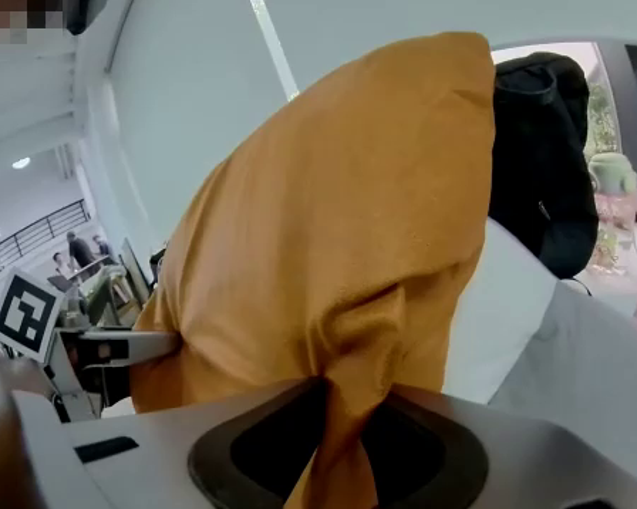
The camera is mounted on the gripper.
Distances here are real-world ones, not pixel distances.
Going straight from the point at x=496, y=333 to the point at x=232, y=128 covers 85.9 cm.
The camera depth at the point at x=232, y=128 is 67.6 cm.
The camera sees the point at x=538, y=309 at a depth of 12.3 cm.
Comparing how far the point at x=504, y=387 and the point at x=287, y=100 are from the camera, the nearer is the point at x=504, y=387.
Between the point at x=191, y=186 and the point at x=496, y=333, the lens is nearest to the point at x=496, y=333.
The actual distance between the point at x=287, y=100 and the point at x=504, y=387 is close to 71.4 cm.
